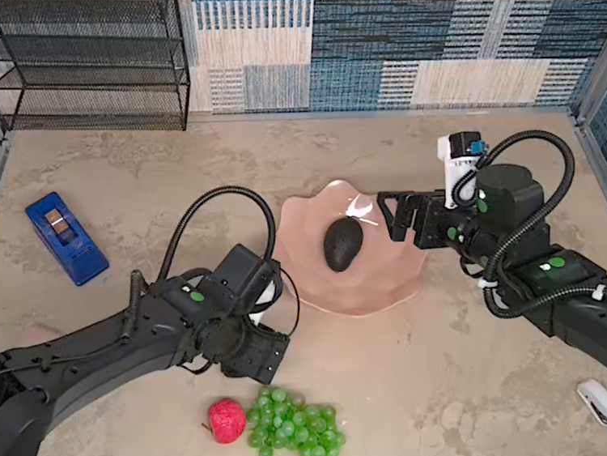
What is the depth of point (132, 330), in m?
0.558
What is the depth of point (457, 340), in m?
0.941
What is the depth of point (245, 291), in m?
0.704
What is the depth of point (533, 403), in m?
0.875
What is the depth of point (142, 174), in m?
1.152
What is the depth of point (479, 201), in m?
0.662
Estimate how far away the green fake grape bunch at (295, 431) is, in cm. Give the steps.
Endpoints: (247, 419), (343, 443)
Actual span ≈ 13.1 cm
Span in pixels = √((343 - 247)² + (443 - 419)²) = 99 px
Focal length ≈ 610 px
Distance = focal length · actual span / span in pixels = 610 · 13.1 / 99 = 80.7 cm
